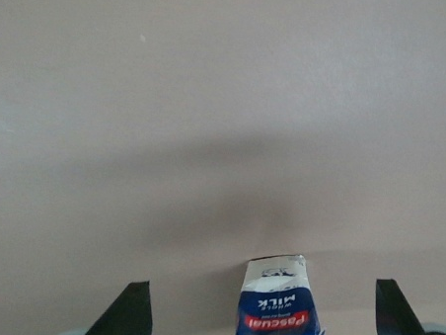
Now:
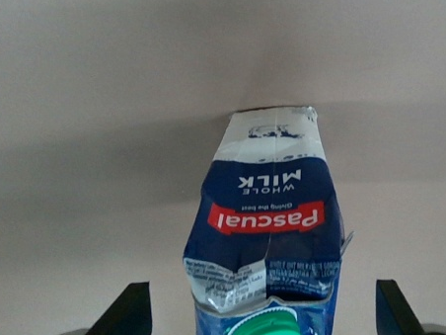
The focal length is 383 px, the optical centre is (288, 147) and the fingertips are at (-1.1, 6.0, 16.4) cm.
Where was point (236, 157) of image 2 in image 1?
[255, 289]
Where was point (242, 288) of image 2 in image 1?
out of view
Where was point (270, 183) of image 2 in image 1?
[277, 303]
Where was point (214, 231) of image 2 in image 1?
[248, 328]
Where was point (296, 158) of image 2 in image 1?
[292, 288]
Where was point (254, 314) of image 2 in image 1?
out of view
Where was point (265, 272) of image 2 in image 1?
out of view
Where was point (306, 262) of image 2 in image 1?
out of view
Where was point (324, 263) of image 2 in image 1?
out of view
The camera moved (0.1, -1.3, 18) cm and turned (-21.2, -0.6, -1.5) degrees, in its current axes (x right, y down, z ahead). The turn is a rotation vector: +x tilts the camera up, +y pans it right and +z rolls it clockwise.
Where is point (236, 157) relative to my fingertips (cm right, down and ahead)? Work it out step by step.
Same point in image 1: (255, 289)
Lens distortion: small
With the camera's turn undone = (255, 289) rotated by (21.2, 0.6, 1.5) degrees = (259, 140)
Parallax in x = 259 − 236 = 23 px
Pixels from centre = 259 − 288 = -29 px
Depth = (focal length × move right − pixels from centre × move ahead) / parallax = (383 × 0.1 − (-29) × 18) / 23 = (38.3 − (-522)) / 23 = 560.3 / 23 = 24.4 cm
Right of the camera = (x − centre x) × depth / focal length = (236 − 288) × 24.4 / 383 = -3.3 cm
Down from the camera = (y − centre y) × depth / focal length = (157 − 147) × 24.4 / 383 = 0.6 cm
From the fingertips = (right, down, depth) − fingertips = (-3.3, 0.6, 24.4) − (-1.1, 6.0, 16.4) = (-2.2, -5.4, 8.0) cm
Between the fingers? no
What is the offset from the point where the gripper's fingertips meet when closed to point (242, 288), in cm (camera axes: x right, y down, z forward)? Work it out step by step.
Same point in image 1: out of view, so can't triangulate
Depth ≈ 15.1 cm
Right of the camera = (x − centre x) × depth / focal length = (242 − 288) × 15.1 / 383 = -1.8 cm
Down from the camera = (y − centre y) × depth / focal length = (288 − 147) × 15.1 / 383 = 5.6 cm
From the fingertips = (right, down, depth) − fingertips = (-1.8, 5.6, 15.1) − (-1.1, 6.0, 16.4) = (-0.7, -0.4, -1.3) cm
Between the fingers? yes
